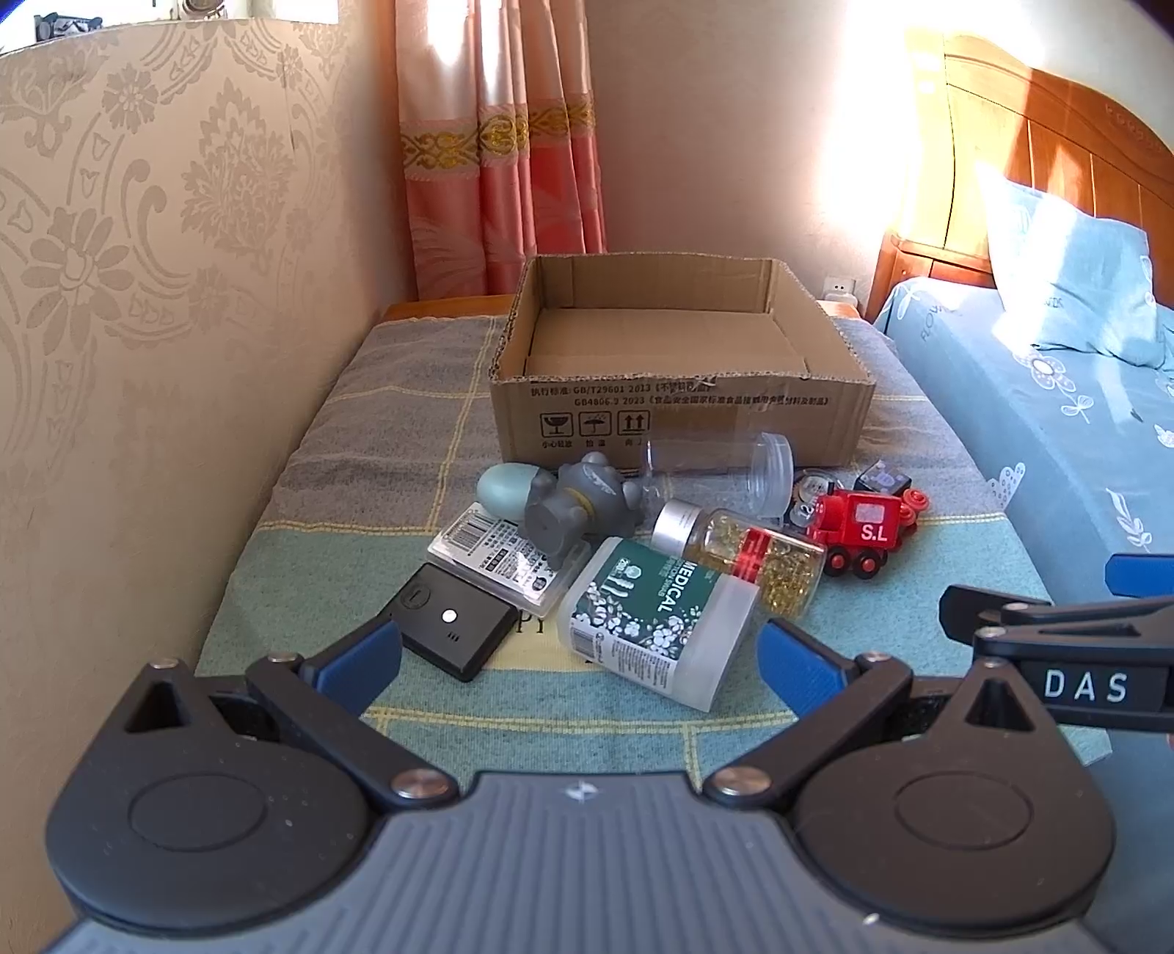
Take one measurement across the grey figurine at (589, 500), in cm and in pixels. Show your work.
True span ≈ 7.1 cm
Edge pixels: (522, 531), (634, 480)
Span in the image = √((634 − 522)² + (531 − 480)²) = 123 px
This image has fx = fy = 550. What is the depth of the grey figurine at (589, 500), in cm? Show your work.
Distance from the camera = focal length × true span / span in the image = 550 × 7.1 / 123 = 31.7 cm
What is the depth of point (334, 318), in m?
0.494
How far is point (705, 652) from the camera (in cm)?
22.8
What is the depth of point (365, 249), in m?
0.543
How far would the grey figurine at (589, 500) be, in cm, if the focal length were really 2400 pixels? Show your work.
Distance from the camera = focal length × true span / span in the image = 2400 × 7.1 / 123 = 138.5 cm
